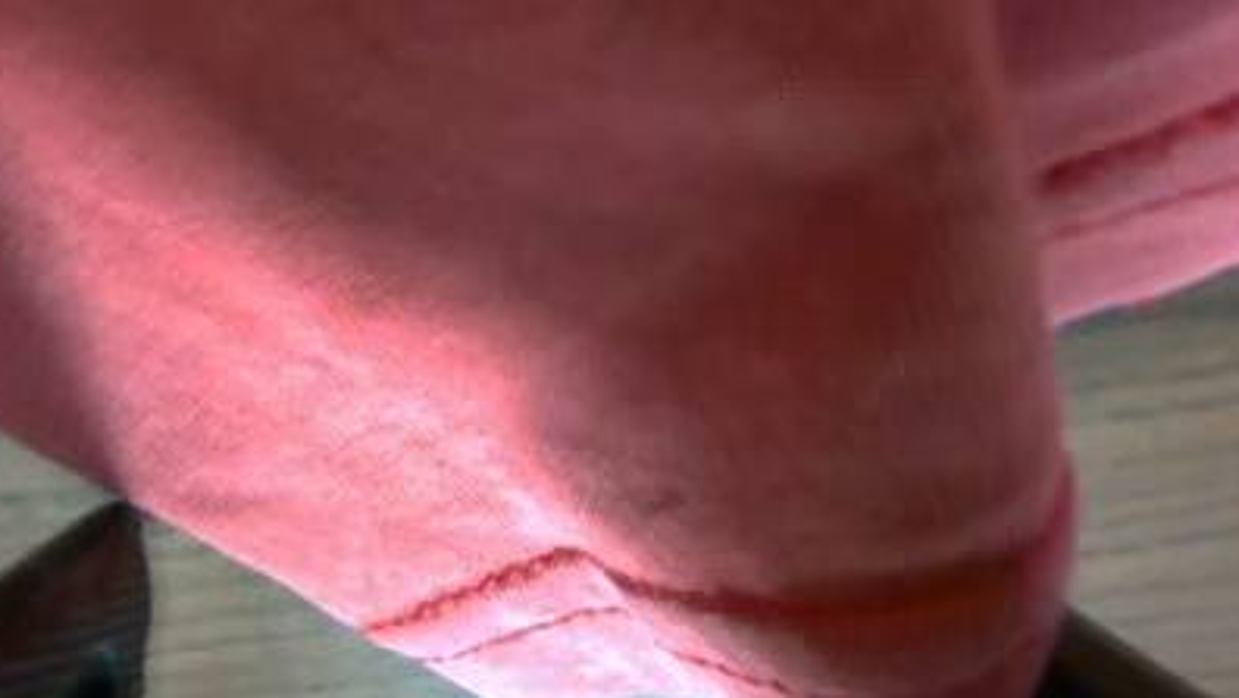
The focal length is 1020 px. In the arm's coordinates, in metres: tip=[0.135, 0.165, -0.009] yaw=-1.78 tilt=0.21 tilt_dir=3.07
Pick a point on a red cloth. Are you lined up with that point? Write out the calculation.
Red cloth: at (423, 76)
Where the gripper would land: (492, 581)
Offset right in the image ≈ -0.004 m
Offset up in the image ≈ 0.053 m
Image right, in the arm's axes = (cos(yaw), sin(yaw)) = (cos(-1.78), sin(-1.78)) = (-0.208, -0.978)
Image up, in the arm's axes = (-sin(yaw), cos(yaw)) = (0.978, -0.208)
Move = offset right · image right + offset up · image up = -0.004 · (-0.208, -0.978) + 0.053 · (0.978, -0.208) = (0.053, -0.007) m
Target = tip + move = (0.135, 0.165) + (0.053, -0.007) = (0.188, 0.158) m
Distance to move = √(0.053² + (-0.007)²) = 0.053 m
Lined up (within 0.02 m)? 0.053 ≥ 0.02, so no
